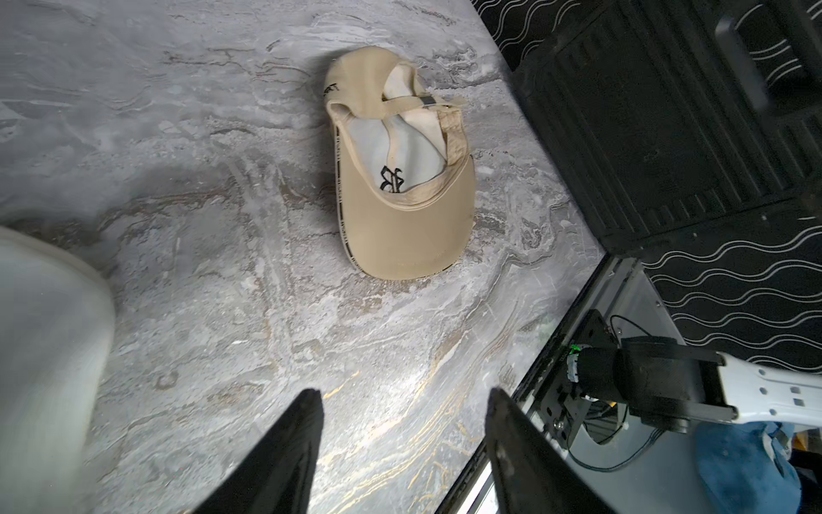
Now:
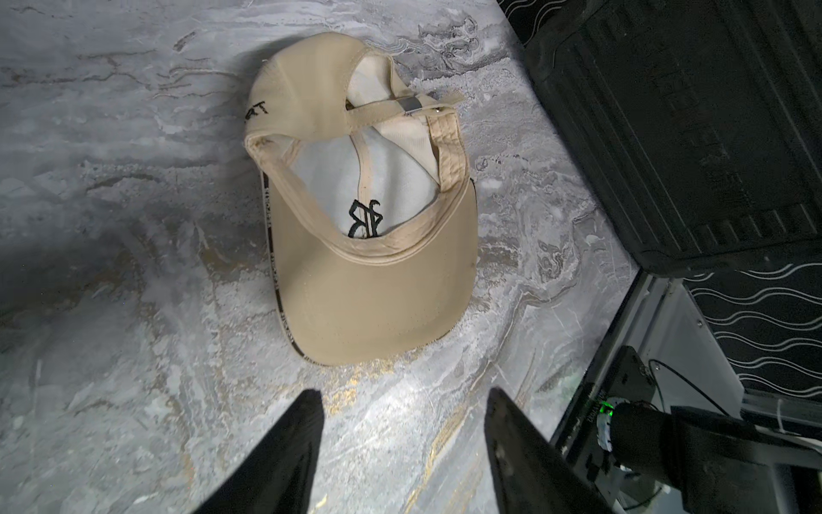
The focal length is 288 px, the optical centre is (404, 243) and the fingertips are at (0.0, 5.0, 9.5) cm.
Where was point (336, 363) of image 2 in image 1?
[372, 276]
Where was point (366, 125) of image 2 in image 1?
[395, 113]
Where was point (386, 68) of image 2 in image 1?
[411, 75]
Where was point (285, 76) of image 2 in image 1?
[347, 70]
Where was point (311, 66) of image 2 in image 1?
[362, 67]
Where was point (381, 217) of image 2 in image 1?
[403, 180]
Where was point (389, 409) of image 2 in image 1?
[405, 319]
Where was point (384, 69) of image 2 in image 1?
[409, 75]
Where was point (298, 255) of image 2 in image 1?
[352, 193]
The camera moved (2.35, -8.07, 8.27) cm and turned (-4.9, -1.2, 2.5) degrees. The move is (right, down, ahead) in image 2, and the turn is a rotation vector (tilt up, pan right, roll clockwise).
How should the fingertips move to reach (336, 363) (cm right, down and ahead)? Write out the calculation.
In image 1: (372, 276)
Lens distortion: small
Corrected for the turn = (372, 276) rotated by (4.9, 1.2, -2.5) degrees = (379, 252)
Disparity in y = 252 - 363 = -111 px
Pixels from centre = 252 - 243 = 9 px
Depth = (focal length × move down - pixels from centre × move ahead) / disparity = (288 × (-8.07) - 9 × 8.27) / (-111) = (-2324.16 - 74.43) / (-111) = -2398.59 / (-111) = 21.6 cm
Right of the camera ≈ -5.1 cm
Down from the camera ≈ 8.4 cm
Offset = (right, down, depth) - fingertips = (-5.1, 8.4, 21.6) - (0.0, 5.0, 9.5) = (-5.1, 3.4, 12.1) cm
Between the fingers? no
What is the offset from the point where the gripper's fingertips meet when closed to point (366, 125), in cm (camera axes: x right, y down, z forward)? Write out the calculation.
In image 1: (395, 113)
Lens distortion: small, but non-square pixels can throw off triangulation
Estimated depth ≈ 26.3 cm
Right of the camera ≈ -3.5 cm
Down from the camera ≈ -10.1 cm
Offset = (right, down, depth) - fingertips = (-3.5, -10.1, 26.3) - (0.0, 5.0, 9.5) = (-3.5, -15.1, 16.8) cm
Between the fingers? no
